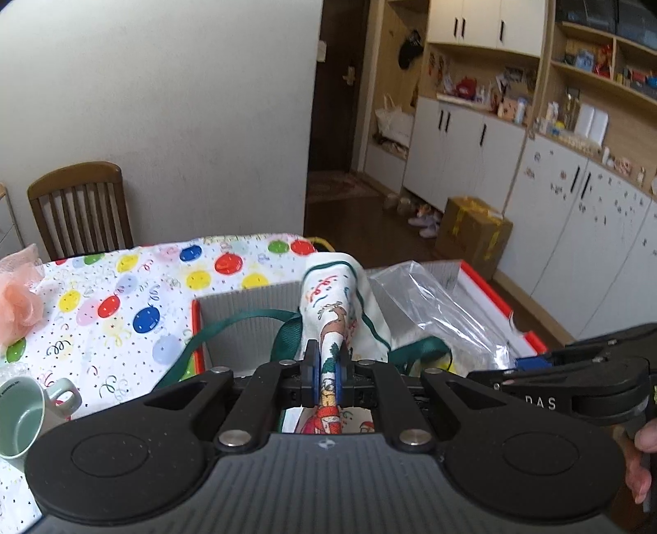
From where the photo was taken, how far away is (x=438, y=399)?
0.077 m

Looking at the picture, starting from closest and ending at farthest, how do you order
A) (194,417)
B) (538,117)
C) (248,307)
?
(194,417), (248,307), (538,117)

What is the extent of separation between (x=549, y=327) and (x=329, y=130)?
2457 millimetres

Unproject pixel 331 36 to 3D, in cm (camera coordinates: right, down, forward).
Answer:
(5.2, -211.5, 214.7)

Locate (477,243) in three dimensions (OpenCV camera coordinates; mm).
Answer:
(818, -163, 1516)

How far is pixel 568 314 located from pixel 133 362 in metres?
1.823

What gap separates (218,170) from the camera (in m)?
1.062

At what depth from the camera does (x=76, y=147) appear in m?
0.744

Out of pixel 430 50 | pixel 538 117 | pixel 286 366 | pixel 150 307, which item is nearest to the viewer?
pixel 286 366

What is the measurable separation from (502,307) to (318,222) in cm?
193.7

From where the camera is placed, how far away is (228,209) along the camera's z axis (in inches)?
46.05

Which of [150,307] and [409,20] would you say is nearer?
[150,307]

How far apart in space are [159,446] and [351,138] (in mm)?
3123

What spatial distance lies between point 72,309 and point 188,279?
18.9 centimetres

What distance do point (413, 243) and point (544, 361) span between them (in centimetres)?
194.5

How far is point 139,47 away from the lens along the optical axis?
659 millimetres

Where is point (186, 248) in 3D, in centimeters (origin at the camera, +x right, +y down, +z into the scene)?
(-22.7, -4.0, 46.4)

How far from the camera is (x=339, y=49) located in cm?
224.7

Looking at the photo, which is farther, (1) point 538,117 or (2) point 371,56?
(2) point 371,56

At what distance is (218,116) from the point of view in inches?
37.00

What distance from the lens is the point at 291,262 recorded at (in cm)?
46.2

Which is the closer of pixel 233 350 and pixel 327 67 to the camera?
pixel 233 350

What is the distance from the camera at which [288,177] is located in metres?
1.207
